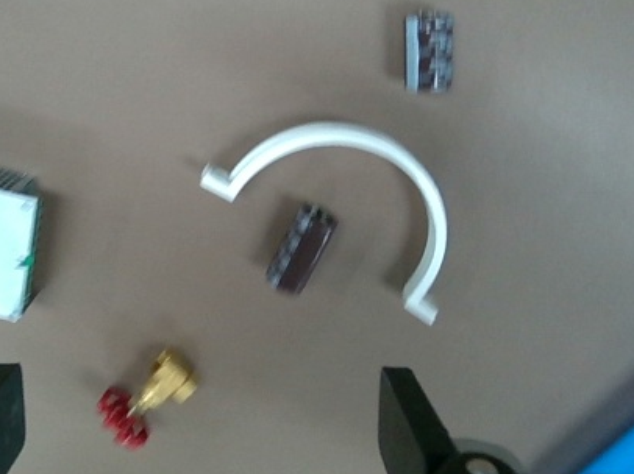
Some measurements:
Q: Ignoring left-right and up-down, how far ahead of the fingers along the approach axis is the white curved clamp at <222, 183> in inches? Reply in plain English.
A: Close to 9.9 inches.
